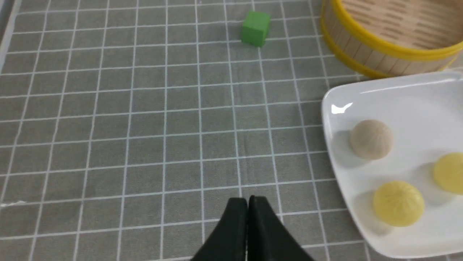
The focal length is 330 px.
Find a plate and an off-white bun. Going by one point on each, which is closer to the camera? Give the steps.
Plate: at (415, 102), depth ≈ 48.2 cm
Off-white bun: at (372, 137), depth ≈ 41.1 cm
Compare the depths: 41.1 < 48.2
Closer to the camera: off-white bun
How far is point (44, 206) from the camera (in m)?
0.403
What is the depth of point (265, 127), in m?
0.468
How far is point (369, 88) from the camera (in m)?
0.479
